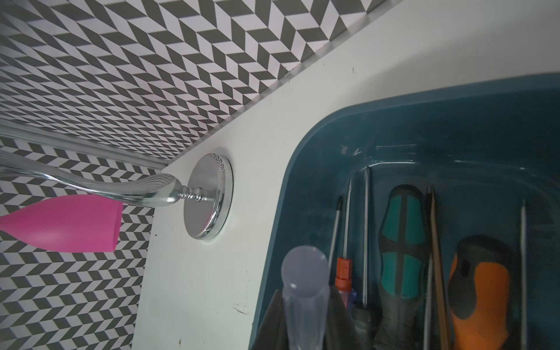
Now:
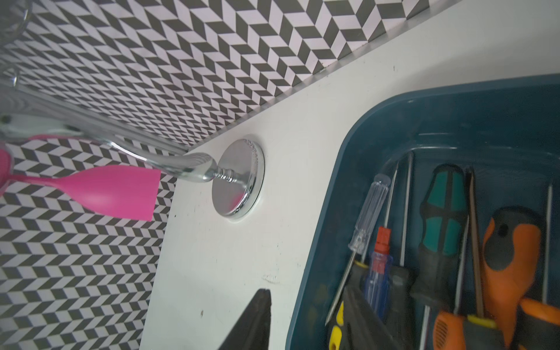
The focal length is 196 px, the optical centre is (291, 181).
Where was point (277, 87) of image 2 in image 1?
[244, 95]
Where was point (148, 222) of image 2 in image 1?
[129, 243]
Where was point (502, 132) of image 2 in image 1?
[463, 146]
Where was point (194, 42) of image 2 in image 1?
[143, 55]
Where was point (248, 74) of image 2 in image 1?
[209, 84]
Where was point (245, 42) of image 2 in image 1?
[197, 51]
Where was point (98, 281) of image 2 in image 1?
[79, 309]
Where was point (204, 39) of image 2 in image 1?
[152, 51]
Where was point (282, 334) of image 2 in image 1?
out of view
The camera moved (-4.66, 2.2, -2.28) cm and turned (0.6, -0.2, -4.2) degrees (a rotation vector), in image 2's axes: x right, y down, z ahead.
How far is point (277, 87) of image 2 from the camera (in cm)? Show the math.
Same point in image 1: (244, 95)
Lens distortion: small, but non-square pixels can throw off triangulation
Estimated depth ≈ 36.9 cm
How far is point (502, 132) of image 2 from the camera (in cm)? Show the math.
Same point in image 1: (463, 146)
Lens distortion: small
With the camera's turn undone = (463, 146) rotated by (-0.6, 0.2, 4.2) degrees = (466, 161)
Parallax in x = 466 − 502 = -36 px
Pixels from centre = 466 − 291 = 175 px
Depth = (focal length × move right − pixels from centre × move ahead) ÷ parallax = (196 × (-4.66) − 175 × (-2.28)) ÷ (-36) = (-913.36 − (-399)) ÷ (-36) = -514.36 ÷ (-36) = 14.3 cm
